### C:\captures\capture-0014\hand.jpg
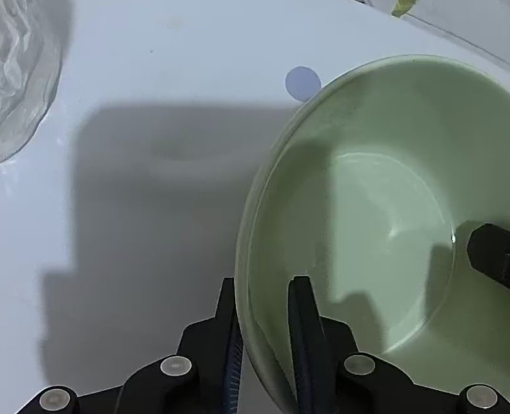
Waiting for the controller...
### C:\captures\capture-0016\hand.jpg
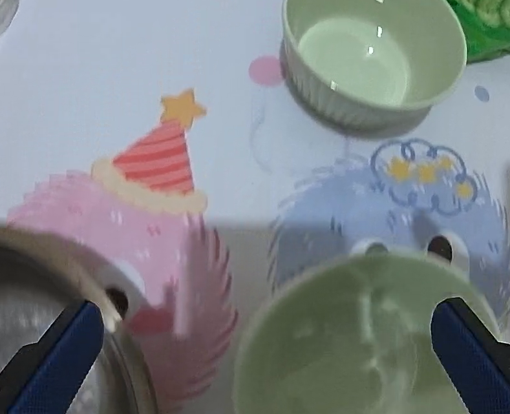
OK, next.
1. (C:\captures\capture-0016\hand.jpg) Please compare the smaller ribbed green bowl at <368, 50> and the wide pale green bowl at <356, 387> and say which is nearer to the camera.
the wide pale green bowl
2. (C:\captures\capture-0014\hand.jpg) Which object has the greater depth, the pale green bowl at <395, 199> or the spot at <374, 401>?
the pale green bowl at <395, 199>
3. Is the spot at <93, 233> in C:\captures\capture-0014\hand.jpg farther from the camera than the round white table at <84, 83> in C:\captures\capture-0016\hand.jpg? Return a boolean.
false
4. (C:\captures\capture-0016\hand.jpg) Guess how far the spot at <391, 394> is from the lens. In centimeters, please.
about 18.6 cm
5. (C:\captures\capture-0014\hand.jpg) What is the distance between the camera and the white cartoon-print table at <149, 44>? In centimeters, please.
about 14.0 cm
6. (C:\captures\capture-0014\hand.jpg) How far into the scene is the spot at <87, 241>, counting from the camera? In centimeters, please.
about 13.4 cm
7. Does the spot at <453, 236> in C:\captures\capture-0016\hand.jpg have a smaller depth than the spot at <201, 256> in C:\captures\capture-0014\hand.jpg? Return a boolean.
false
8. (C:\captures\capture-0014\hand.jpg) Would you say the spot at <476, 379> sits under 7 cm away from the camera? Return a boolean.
false
